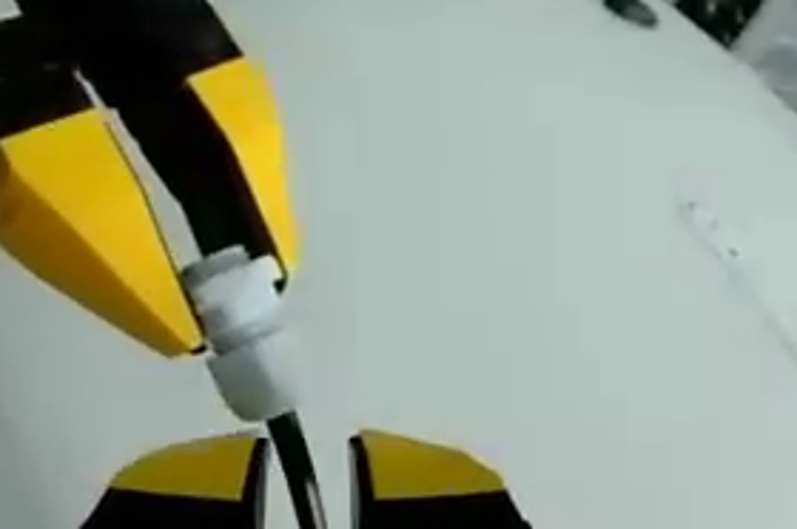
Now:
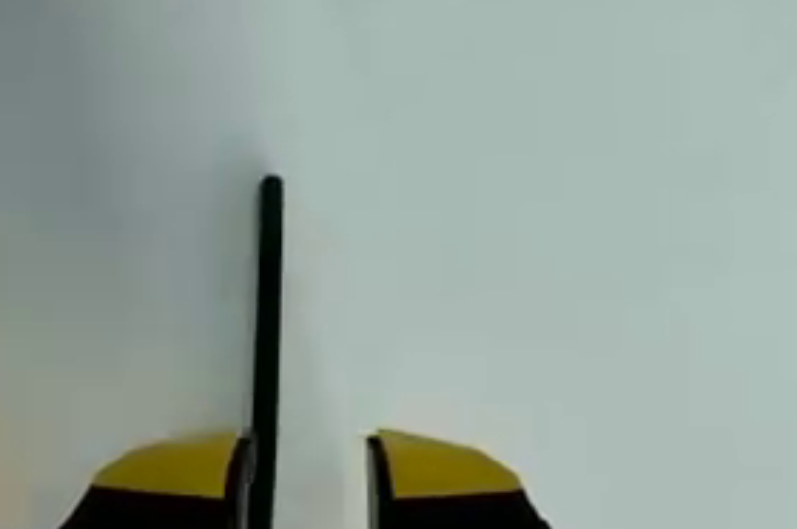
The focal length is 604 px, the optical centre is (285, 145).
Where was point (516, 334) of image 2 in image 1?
[345, 156]
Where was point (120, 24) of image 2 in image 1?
hidden
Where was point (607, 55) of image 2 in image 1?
[374, 64]
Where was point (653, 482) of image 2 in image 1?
[431, 207]
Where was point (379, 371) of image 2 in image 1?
[291, 167]
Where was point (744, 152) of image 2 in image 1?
[459, 97]
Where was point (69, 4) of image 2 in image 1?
hidden
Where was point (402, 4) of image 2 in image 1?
[270, 51]
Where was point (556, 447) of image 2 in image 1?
[375, 192]
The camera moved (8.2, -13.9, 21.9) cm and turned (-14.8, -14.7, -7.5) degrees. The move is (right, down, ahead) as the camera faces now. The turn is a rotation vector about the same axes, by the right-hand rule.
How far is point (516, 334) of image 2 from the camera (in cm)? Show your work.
In image 1: (345, 156)
Lens distortion: too large to triangulate
Estimated depth ≈ 16.1 cm
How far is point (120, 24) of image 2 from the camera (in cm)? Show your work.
In image 1: hidden, so can't triangulate
Estimated depth ≈ 20.9 cm
